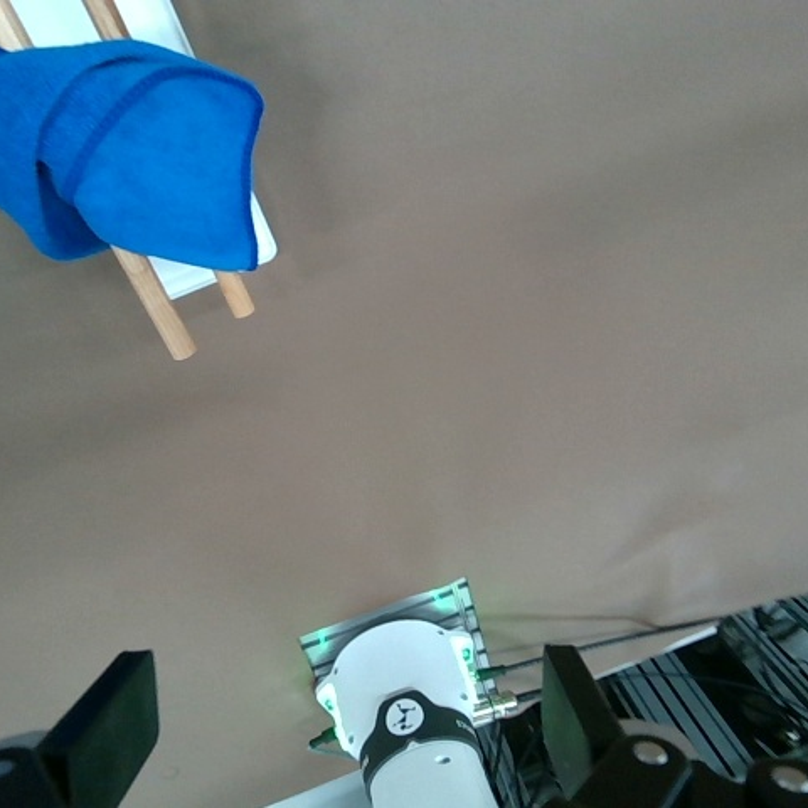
Please find the distance between the towel at [86, 142] and the gripper's fingertips. Round it. Use a full sentence. Right now, the towel at [86, 142] is 28 centimeters from the gripper tips.
Please find the distance between the rack at [154, 300] and the gripper's fingertips. Round it. Use a full sentence. Right now, the rack at [154, 300] is 28 centimeters from the gripper tips.
